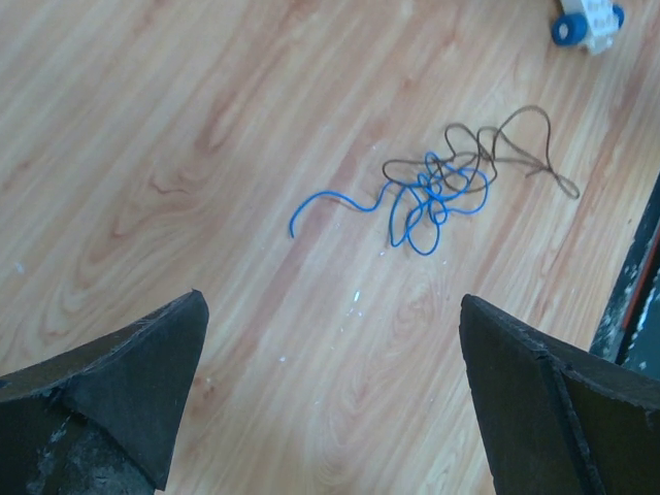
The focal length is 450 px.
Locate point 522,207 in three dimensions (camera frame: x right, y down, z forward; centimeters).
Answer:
(16.6, -3.4, 38.2)

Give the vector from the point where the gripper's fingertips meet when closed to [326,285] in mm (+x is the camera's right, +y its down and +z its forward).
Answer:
(-3, 9, 177)

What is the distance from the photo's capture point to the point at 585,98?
0.414 m

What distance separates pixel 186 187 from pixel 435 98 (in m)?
0.212

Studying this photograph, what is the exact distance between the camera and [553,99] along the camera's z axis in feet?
1.320

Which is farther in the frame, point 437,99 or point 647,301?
point 647,301

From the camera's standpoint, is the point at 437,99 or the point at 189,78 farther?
the point at 437,99

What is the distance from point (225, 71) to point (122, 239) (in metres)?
0.138

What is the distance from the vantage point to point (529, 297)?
375 millimetres

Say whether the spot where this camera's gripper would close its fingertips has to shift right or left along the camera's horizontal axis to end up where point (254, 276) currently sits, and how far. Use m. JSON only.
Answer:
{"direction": "left", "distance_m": 0.053}

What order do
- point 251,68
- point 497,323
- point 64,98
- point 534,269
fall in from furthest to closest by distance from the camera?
point 534,269, point 251,68, point 64,98, point 497,323

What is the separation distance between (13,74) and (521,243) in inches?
15.34

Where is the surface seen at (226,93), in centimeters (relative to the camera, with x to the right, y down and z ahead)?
(-7.4, -11.0, 31.8)

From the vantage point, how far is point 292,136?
329 mm

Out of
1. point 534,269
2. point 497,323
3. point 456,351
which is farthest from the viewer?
point 534,269

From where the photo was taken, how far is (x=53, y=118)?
0.936ft

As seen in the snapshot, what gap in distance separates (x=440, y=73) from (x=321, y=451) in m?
0.311

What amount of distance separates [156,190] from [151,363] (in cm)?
21.8

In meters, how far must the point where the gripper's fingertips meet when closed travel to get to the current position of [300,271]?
0.173

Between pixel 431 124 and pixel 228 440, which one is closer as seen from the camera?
pixel 228 440

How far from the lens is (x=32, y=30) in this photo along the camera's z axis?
0.286m

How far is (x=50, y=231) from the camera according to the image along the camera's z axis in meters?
0.279

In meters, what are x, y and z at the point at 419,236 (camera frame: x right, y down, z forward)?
(0.070, -0.008, 0.351)

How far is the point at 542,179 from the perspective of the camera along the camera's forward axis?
0.391 meters

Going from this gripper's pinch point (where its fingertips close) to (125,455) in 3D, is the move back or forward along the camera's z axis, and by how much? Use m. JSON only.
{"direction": "back", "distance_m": 0.058}

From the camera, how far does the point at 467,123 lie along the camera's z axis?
1.226 ft

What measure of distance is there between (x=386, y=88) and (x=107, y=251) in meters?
0.238
